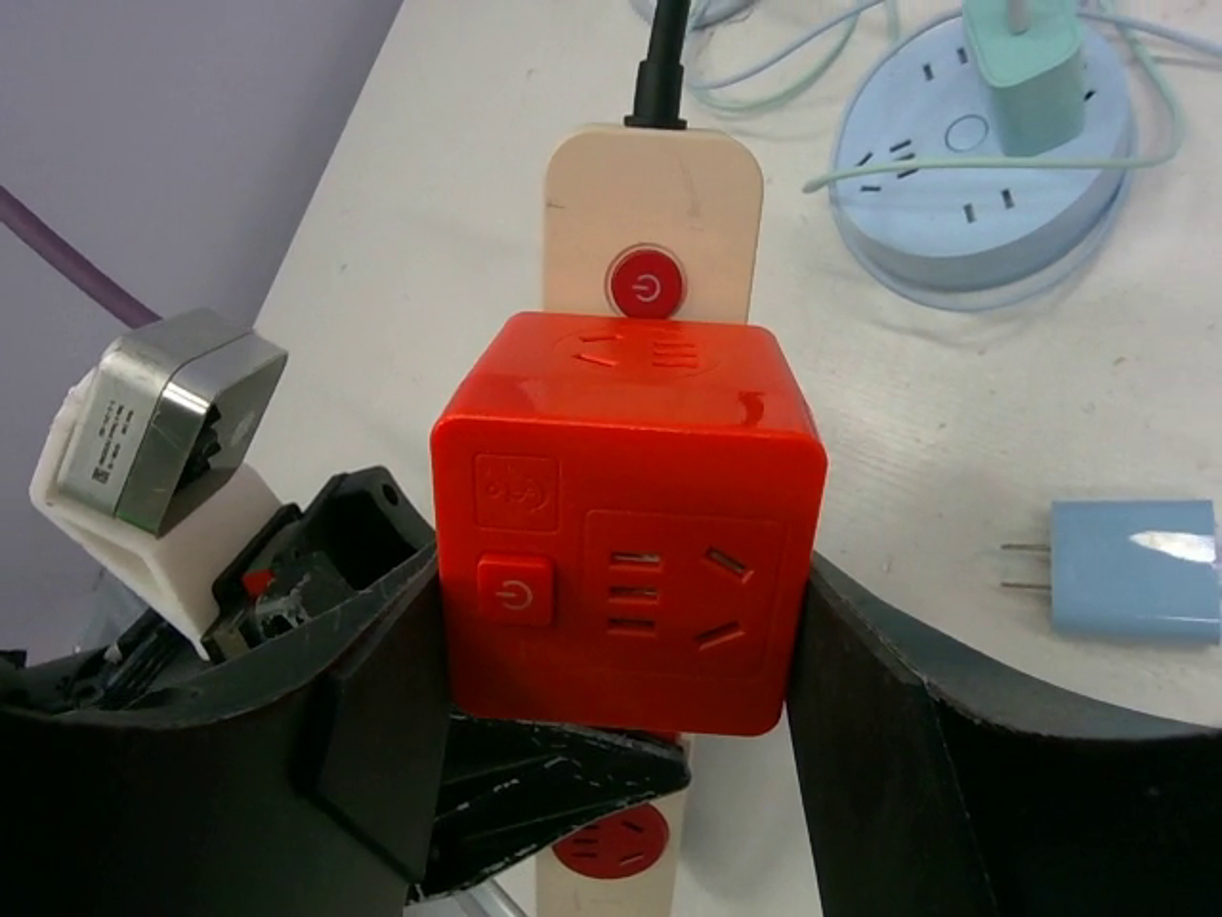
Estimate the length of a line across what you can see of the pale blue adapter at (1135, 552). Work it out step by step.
Actual size ≈ 4.2 cm
Edges: (1135, 499), (1135, 640)
Size in pixels = 640 - 499 = 141 px
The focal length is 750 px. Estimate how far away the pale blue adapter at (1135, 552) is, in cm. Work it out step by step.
Distance = focal length × actual size / size in pixels = 750 × 4.2 / 141 = 22.3 cm
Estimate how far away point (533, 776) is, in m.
0.20
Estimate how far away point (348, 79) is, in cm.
58.8
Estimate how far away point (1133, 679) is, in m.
0.23
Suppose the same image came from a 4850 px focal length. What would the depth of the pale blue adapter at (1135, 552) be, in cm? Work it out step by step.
Distance = focal length × actual size / size in pixels = 4850 × 4.2 / 141 = 144.5 cm
